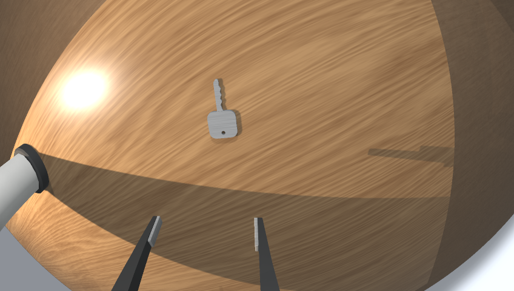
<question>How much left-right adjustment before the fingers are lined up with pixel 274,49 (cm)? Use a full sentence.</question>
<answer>The arm's lateral step to align the jaws with pixel 274,49 is 5 cm right.</answer>
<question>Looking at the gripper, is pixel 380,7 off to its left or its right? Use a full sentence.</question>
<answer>Compared with the jaws, pixel 380,7 is off to the right.</answer>
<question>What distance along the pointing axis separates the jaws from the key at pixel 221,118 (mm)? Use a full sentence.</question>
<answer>The forward offset of the key at pixel 221,118 from the gripper's fingertips along the approach axis is 107 mm.</answer>
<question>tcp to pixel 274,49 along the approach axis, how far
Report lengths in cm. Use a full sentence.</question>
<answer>Looking down the gripper's axis, the fingertips are behind pixel 274,49 by 11 cm.</answer>
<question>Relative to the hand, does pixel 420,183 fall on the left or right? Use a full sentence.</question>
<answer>Compared with the jaws, pixel 420,183 is off to the right.</answer>
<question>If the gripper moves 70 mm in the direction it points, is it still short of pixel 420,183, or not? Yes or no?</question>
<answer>yes</answer>
